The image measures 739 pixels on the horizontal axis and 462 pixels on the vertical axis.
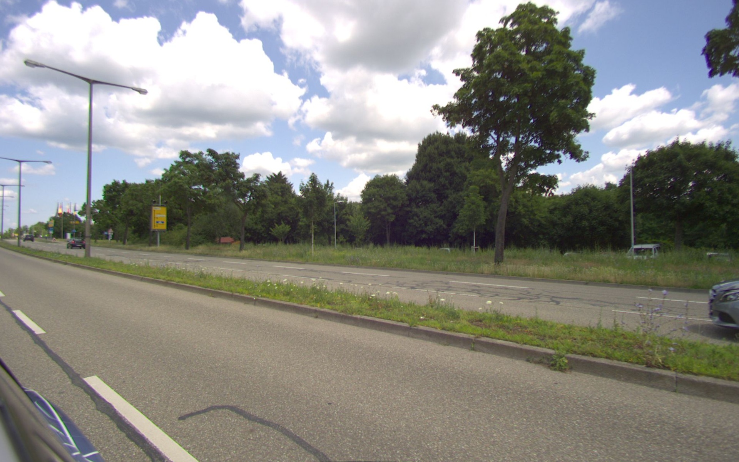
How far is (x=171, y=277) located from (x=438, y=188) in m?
37.1

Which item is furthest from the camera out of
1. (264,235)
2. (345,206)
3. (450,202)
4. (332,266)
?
(264,235)

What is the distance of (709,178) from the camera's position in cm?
2648

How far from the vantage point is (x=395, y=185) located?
167 feet

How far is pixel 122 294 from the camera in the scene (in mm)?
10386

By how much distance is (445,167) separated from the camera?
4544 cm

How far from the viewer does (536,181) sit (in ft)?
57.1

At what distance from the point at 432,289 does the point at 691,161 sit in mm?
25472

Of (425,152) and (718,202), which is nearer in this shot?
(718,202)

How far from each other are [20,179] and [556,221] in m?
59.5

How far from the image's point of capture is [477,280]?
633 inches

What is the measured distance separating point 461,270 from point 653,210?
19.5 meters

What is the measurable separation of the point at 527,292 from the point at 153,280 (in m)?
11.7

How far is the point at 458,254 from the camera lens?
2843cm

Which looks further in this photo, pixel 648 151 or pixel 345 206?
pixel 345 206

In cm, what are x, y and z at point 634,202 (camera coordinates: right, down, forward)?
(2025, -199, 2869)

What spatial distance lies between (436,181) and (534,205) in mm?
11964

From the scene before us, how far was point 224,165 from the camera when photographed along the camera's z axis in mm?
34919

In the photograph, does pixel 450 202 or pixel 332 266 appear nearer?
pixel 332 266

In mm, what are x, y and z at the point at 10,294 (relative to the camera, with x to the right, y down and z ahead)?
(-9858, 1747, 10714)

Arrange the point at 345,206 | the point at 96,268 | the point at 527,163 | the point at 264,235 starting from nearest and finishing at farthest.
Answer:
the point at 96,268 → the point at 527,163 → the point at 345,206 → the point at 264,235

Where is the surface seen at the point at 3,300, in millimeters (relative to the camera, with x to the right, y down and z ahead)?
(-8957, 1716, 9548)

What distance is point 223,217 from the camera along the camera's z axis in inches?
2234
